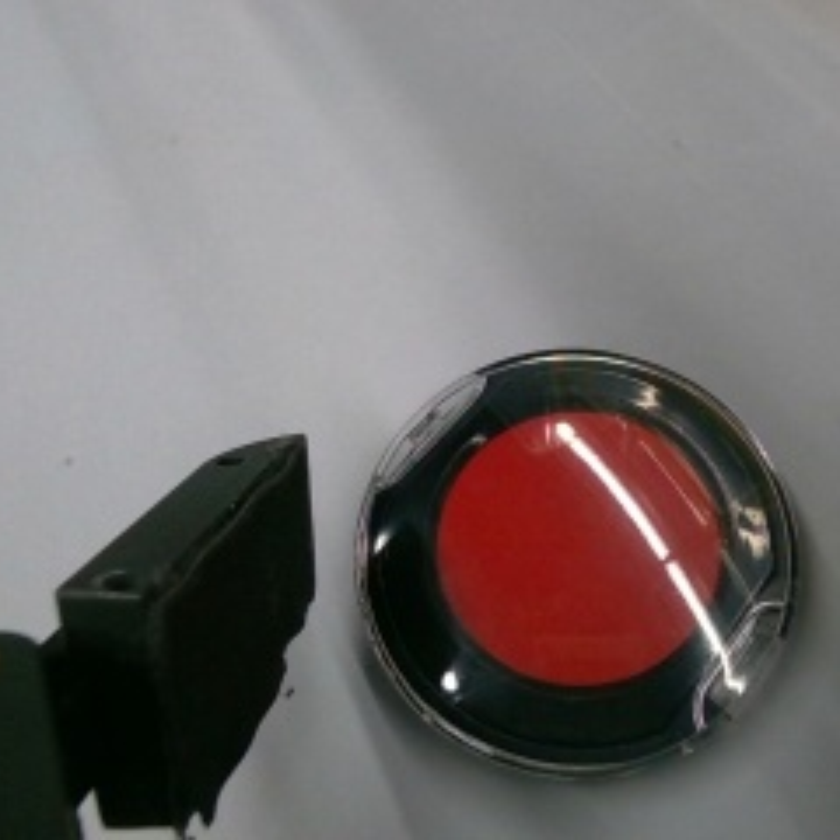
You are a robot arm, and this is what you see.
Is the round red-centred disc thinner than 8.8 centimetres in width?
yes
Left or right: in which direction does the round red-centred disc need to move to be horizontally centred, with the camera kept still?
left
